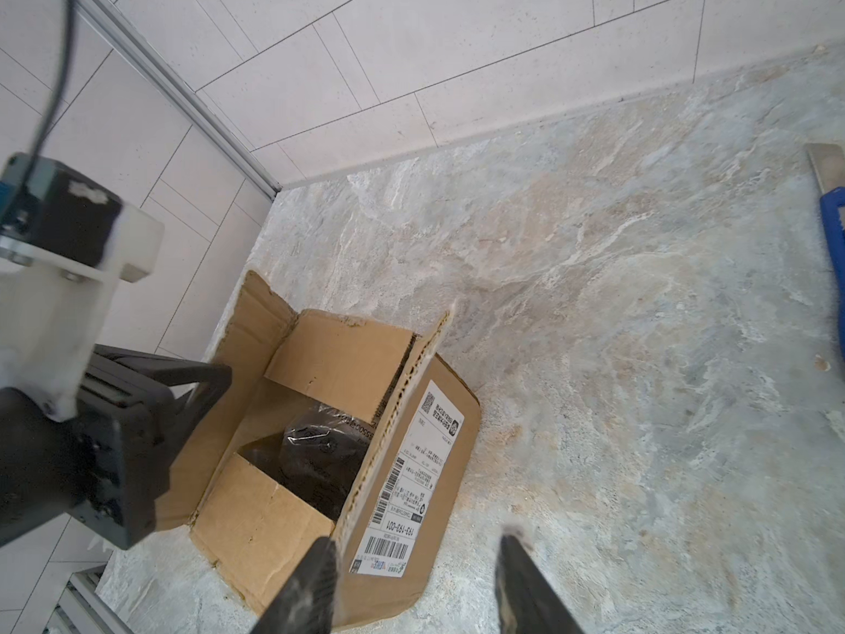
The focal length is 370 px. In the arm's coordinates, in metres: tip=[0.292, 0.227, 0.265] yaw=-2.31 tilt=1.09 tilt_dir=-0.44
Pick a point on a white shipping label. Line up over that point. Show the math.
White shipping label: pixel (389, 539)
Going straight down, the gripper lands at: (563, 576)
Gap right in the image ≈ -0.097 m
Gap up in the image ≈ 0.021 m
Image right, in the arm's axes = (cos(yaw), sin(yaw)) = (cos(-2.31), sin(-2.31)) = (-0.674, -0.739)
Image up, in the arm's axes = (-sin(yaw), cos(yaw)) = (0.739, -0.674)
Move = gap right * image right + gap up * image up = -0.097 * (-0.674, -0.739) + 0.021 * (0.739, -0.674) = (0.081, 0.058) m
New position = tip + move = (0.292, 0.227) + (0.081, 0.058) = (0.373, 0.285) m
Distance to move = sqrt(0.081^2 + 0.058^2) = 0.100 m
Lined up before the move (within 0.02 m)? 0.100 >= 0.02, so no
